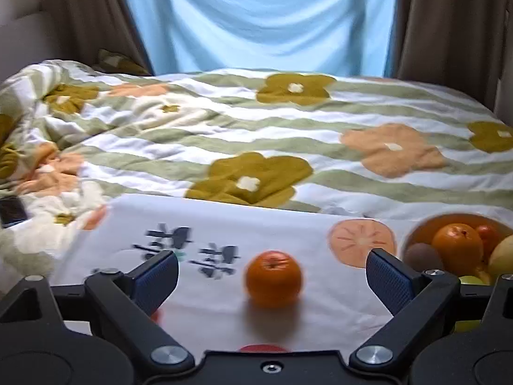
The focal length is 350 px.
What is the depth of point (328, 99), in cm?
116.1
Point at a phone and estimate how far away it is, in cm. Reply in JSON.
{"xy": [11, 211], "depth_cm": 71.7}
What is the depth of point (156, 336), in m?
0.068
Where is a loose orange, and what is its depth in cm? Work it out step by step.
Location: (273, 278)
Edge pixels: (244, 280), (303, 280)
Size in the image = 303 - 244 = 59 px
Actual size ~ 5.7 cm
Depth = focal length * actual size / size in the image = 350 * 5.7 / 59 = 33.8 cm
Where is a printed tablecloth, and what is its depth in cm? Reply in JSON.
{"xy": [208, 301], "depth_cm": 33.8}
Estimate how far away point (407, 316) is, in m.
0.076
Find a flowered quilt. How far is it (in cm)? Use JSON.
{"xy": [278, 142], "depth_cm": 94.8}
